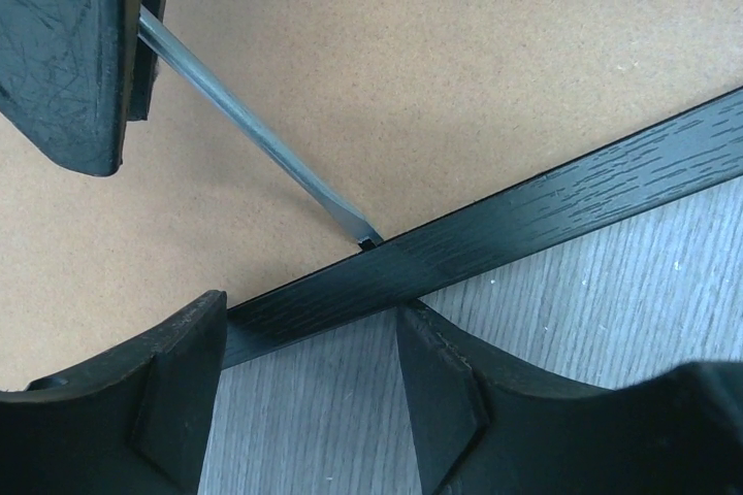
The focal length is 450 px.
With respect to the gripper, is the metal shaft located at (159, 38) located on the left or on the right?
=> Left
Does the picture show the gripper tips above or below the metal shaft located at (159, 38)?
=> Below
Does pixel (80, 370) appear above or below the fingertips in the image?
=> Below
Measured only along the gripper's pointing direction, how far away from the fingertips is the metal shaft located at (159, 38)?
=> About 0.9 centimeters
